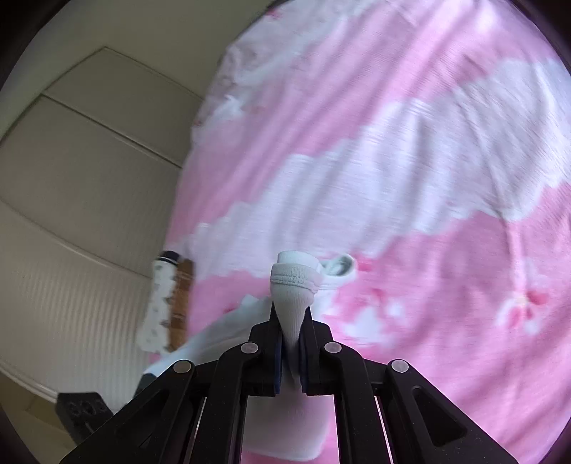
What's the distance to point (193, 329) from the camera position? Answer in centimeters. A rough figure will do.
about 37 cm
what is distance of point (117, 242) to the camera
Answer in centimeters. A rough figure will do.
about 102 cm
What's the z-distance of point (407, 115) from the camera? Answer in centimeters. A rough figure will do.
about 15 cm
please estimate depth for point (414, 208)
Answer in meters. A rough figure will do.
about 0.16 m
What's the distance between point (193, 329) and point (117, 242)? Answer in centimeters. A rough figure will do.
about 107 cm
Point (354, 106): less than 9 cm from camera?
no
